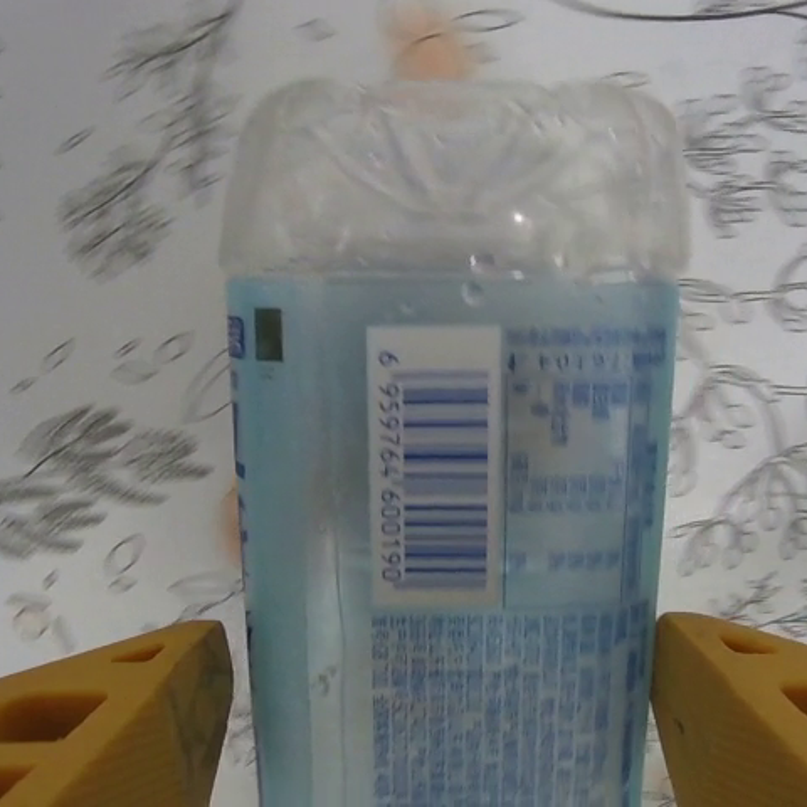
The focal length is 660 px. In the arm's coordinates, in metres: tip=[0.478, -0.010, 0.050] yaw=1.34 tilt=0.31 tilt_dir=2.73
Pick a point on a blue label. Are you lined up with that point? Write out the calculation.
Blue label: pixel (453, 505)
Spot straight below the gripper: (440, 650)
Offset right in the picture ≈ 0.001 m
Offset up in the picture ≈ 0.025 m
Picture right, in the arm's axes = (cos(yaw), sin(yaw)) = (cos(1.34), sin(1.34)) = (0.229, 0.973)
Picture up, in the arm's axes = (-sin(yaw), cos(yaw)) = (-0.973, 0.229)
Move = offset right × picture right + offset up × picture up = 0.001 × (0.229, 0.973) + 0.025 × (-0.973, 0.229) = (-0.024, 0.007) m
Target = tip + move = (0.478, -0.010) + (-0.024, 0.007) = (0.454, -0.003) m
Distance to move = √((-0.024)² + 0.007²) = 0.025 m
Lined up (within 0.02 m)? 0.025 ≥ 0.02, so no
